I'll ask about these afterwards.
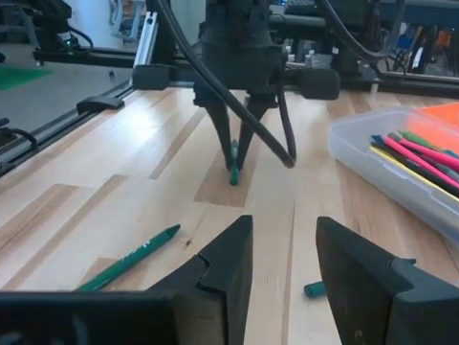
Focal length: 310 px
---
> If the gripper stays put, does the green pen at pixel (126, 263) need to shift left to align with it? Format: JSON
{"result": false}
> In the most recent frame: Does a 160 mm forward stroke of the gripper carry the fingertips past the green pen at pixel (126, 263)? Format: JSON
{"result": true}
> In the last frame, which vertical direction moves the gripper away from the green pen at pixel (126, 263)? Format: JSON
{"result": "up"}
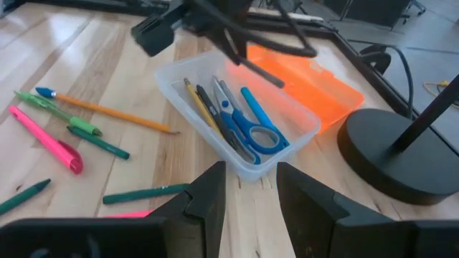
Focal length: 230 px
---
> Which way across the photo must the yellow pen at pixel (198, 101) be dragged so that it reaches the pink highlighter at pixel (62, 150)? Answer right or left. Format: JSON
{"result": "left"}
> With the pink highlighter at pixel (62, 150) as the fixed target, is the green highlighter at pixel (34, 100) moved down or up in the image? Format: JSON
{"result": "down"}
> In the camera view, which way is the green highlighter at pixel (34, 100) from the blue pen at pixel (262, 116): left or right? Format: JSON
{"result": "left"}
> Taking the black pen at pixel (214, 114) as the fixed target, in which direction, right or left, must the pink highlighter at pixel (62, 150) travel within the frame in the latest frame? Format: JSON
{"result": "right"}
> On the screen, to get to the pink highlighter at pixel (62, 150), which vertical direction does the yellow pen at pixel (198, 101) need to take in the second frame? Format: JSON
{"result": "down"}
